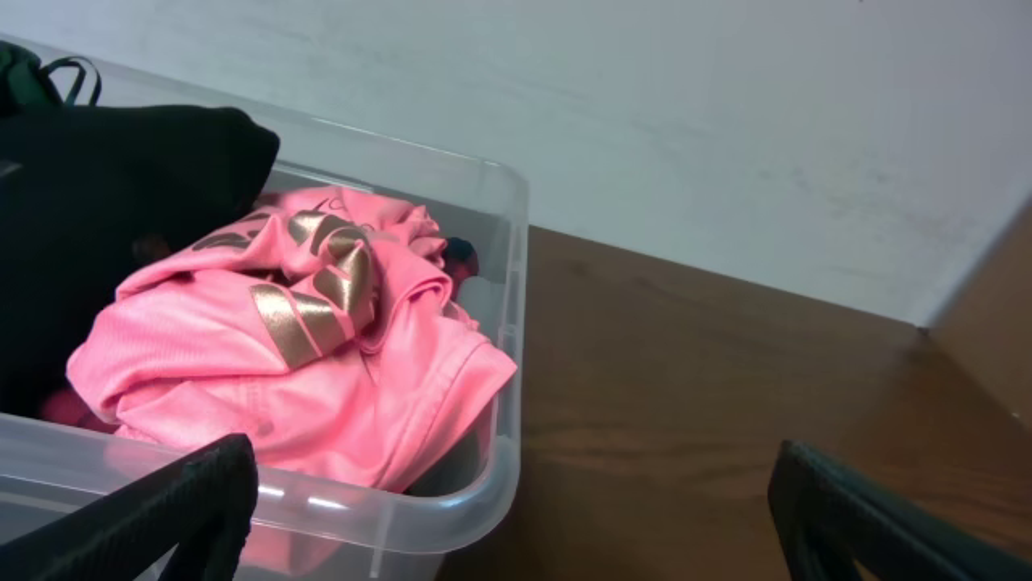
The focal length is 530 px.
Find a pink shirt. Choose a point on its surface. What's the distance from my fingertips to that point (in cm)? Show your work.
Where the fingertips would meet: pixel (510, 480), depth ~ 9.5 cm
Pink shirt: pixel (291, 372), depth ~ 15.7 cm
Ahead = object depth - fingertip depth = 15.7 - 9.5 = 6.2 cm
Right of the fingertips ~ -6.6 cm
Down from the fingertips ~ -1.0 cm
Straight-line distance = sqrt(ahead**2 + right**2 + down**2) = sqrt(6.2**2 + (-6.6)**2 + (-1.0)**2) = 9.1 cm
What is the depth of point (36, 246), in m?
0.168
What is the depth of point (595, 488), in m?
0.319
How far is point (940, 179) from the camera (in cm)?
59.0
